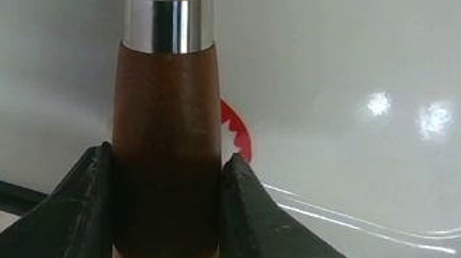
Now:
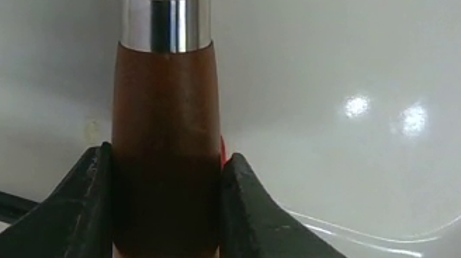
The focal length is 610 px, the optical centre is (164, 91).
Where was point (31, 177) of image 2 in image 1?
[54, 173]
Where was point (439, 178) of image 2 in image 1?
out of view
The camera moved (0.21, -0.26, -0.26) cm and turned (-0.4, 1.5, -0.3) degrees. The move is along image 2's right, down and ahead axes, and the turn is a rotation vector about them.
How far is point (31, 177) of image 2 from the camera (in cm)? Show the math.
Same point in image 1: (54, 173)
Lens distortion: small
Corrected for the turn = (54, 173) rotated by (0.4, -1.5, 0.3) degrees = (37, 168)
Parallax in y = 168 - 177 = -9 px, too small to triangulate
Depth ≈ 17.2 cm
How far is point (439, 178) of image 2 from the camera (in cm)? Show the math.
Same point in image 1: out of view, so can't triangulate
Depth ≈ 16.0 cm
